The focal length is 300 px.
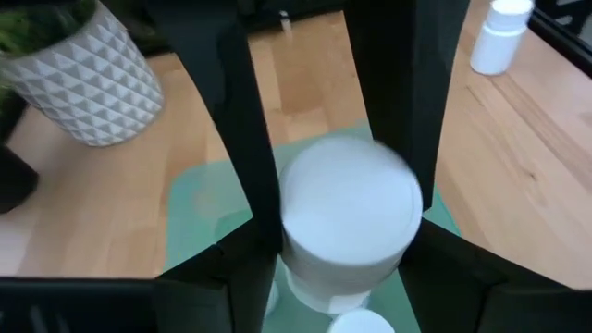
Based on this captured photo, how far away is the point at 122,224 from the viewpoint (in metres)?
0.303

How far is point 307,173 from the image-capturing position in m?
0.093

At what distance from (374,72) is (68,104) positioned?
350mm

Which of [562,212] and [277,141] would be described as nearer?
[562,212]

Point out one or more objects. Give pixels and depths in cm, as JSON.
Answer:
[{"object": "pill bottle", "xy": [347, 227], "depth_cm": 8.5}]

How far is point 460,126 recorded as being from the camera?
0.309 metres

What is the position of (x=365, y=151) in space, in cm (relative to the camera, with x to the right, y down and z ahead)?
(2.1, -0.6, 9.5)

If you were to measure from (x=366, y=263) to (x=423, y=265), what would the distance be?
0.015 metres

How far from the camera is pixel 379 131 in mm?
106

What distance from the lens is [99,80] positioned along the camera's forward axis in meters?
0.318

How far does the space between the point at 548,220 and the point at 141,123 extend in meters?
0.436

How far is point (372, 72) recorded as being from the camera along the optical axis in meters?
0.102

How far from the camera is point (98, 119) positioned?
1.123 ft

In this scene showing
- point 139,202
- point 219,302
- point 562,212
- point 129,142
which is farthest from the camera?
point 129,142

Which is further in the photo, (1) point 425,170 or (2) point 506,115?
(2) point 506,115

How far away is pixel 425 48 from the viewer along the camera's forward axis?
0.080 meters

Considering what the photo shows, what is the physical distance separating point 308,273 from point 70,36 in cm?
34.3

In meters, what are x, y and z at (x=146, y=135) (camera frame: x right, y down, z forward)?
(-0.193, -0.043, 0.378)
